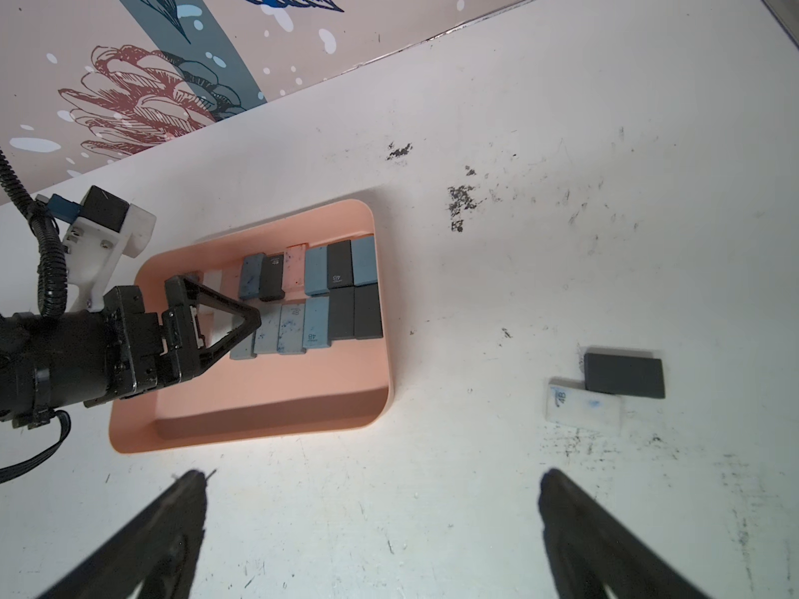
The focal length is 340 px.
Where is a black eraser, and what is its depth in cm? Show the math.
Location: (622, 374)
Opposite edges: (623, 394), (626, 356)
Size in pixels = √((626 - 623)² + (394 - 356)²) = 38 px
Real size ≈ 2.5 cm
Depth = focal length · real size / size in pixels = 340 · 2.5 / 38 = 22.4 cm
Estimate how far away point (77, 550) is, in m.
0.326
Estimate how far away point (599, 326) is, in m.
0.254
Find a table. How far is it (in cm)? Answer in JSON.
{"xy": [466, 518], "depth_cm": 24.1}
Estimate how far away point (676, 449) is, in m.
0.219
